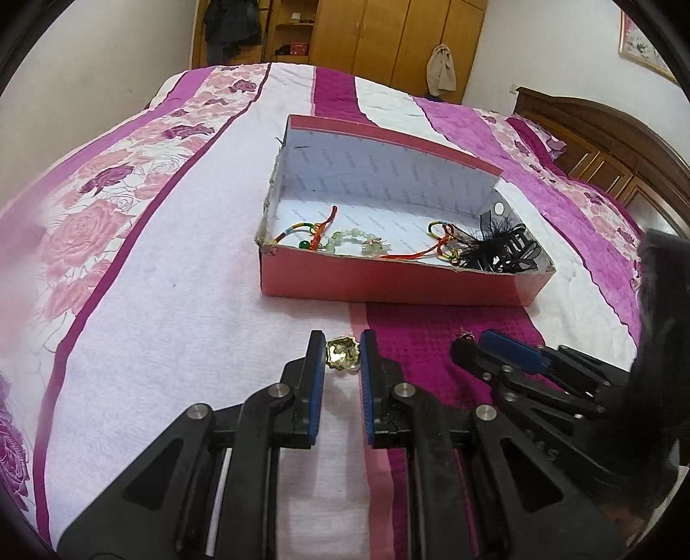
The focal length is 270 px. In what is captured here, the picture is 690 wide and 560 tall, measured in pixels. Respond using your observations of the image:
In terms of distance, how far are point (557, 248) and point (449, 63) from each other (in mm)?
2544

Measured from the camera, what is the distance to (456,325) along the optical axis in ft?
0.62

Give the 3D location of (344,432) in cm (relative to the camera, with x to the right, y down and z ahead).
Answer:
(0.2, 8.3, 12.1)

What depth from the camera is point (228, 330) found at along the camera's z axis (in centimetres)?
15.0

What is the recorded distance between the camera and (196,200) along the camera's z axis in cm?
23.6

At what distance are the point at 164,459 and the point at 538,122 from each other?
206.8cm

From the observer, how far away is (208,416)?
2.31 inches

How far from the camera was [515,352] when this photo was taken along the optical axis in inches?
5.75

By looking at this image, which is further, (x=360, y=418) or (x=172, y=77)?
(x=172, y=77)

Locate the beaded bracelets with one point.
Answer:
(345, 239)

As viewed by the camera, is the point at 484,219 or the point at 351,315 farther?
the point at 484,219

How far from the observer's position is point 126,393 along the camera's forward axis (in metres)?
0.10

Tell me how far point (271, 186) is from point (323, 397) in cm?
15.2

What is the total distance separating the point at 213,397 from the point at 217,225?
152 millimetres

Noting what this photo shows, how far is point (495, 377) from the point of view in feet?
0.37

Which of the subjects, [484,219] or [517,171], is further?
[517,171]

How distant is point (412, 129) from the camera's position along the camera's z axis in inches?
28.76

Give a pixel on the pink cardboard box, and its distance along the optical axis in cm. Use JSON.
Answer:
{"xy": [388, 284], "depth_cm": 17.4}

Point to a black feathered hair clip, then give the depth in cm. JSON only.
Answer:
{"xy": [500, 250], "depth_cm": 20.2}

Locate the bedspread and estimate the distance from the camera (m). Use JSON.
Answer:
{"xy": [173, 328], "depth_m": 0.140}

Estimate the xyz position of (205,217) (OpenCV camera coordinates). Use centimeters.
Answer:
(-12.6, -5.3, 22.1)

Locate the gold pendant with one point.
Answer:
(343, 354)
